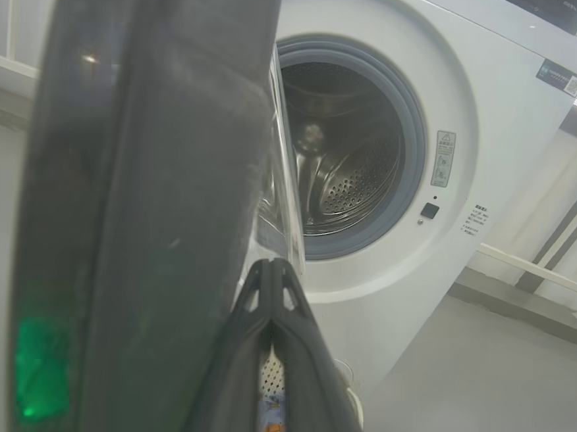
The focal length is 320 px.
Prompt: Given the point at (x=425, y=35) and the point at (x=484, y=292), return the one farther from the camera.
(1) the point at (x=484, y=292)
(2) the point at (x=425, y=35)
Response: 1

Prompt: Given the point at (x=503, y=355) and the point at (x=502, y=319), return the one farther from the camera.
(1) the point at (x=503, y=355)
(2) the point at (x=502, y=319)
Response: 2

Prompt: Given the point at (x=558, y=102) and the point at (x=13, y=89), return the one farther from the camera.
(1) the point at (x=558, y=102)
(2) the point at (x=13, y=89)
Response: 2

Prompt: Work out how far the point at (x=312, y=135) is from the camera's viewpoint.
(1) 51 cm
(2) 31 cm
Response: 1

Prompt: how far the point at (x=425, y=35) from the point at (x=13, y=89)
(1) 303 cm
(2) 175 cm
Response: 2

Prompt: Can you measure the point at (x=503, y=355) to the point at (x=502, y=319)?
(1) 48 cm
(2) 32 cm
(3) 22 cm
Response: 2

